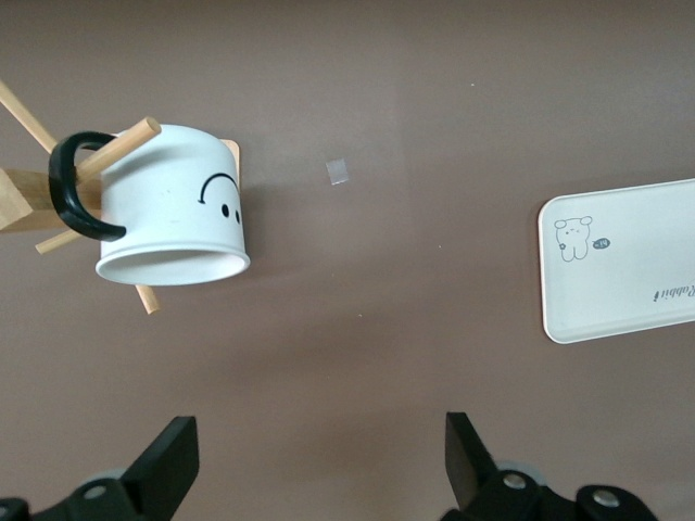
Compared with the fingertips, the black loop handle sits off to the side by 13.4 centimeters to the left.
In the left-right direction, the small white ceramic mug is displaced from the claw by 9.8 centimeters to the left.
The gripper's remaining advance to be level with the black loop handle is 5.7 centimeters.
Along where the gripper points, the separation between its tips and the small white ceramic mug is 9.4 centimeters.
